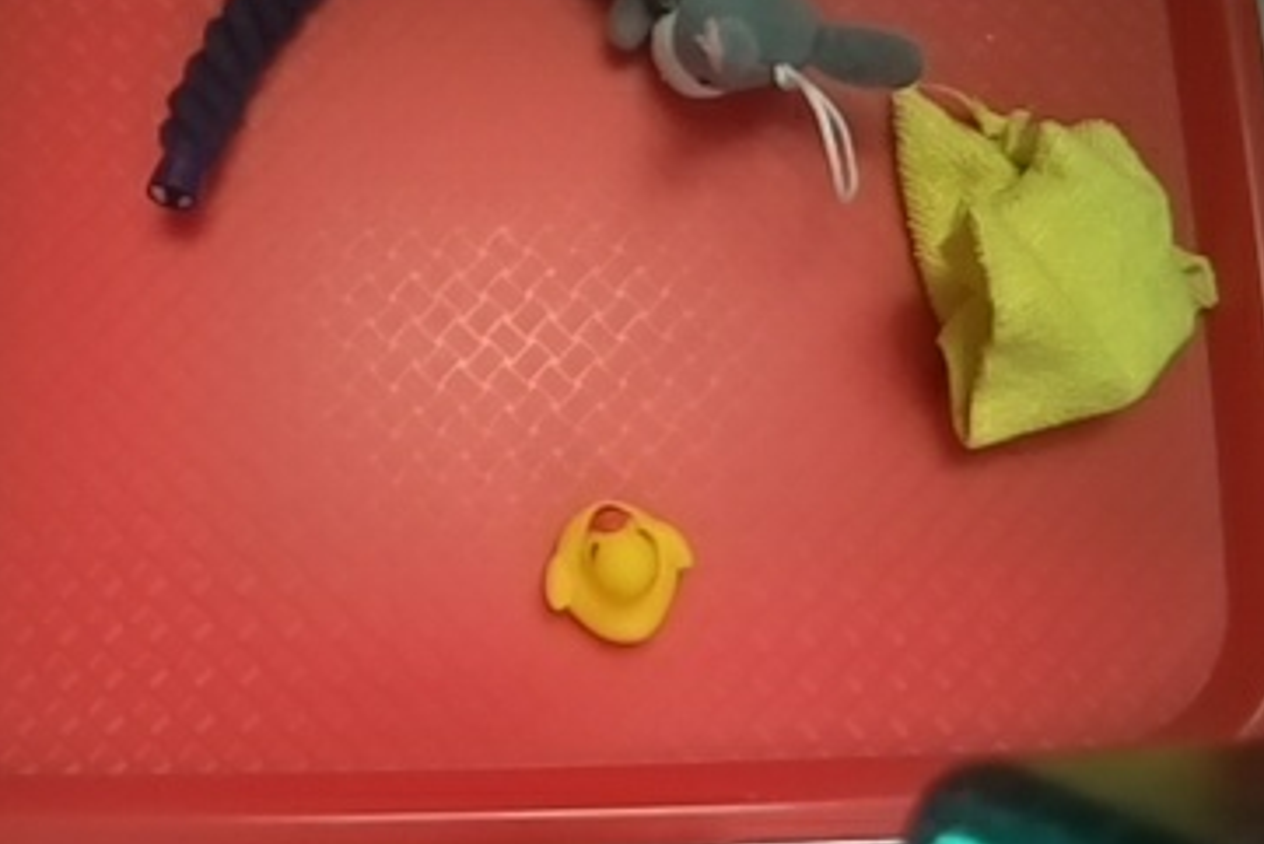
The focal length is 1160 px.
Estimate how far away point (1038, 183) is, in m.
0.275
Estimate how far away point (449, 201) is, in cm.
29.2
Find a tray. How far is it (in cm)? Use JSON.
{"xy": [127, 621], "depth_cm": 28.2}
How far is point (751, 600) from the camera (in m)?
0.284
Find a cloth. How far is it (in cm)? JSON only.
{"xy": [1041, 267], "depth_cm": 26.9}
